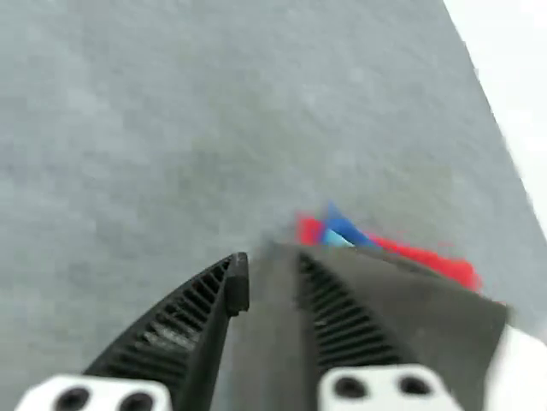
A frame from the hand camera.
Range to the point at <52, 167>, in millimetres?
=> Maybe 254 millimetres.
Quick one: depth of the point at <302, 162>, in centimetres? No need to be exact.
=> Somewhere near 33 centimetres.
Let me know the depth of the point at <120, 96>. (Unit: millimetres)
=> Roughly 283 millimetres.
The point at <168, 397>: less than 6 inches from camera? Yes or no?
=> yes
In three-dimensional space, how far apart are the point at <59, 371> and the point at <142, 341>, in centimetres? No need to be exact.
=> Roughly 18 centimetres in a straight line.
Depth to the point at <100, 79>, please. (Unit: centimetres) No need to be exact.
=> Approximately 28 centimetres.
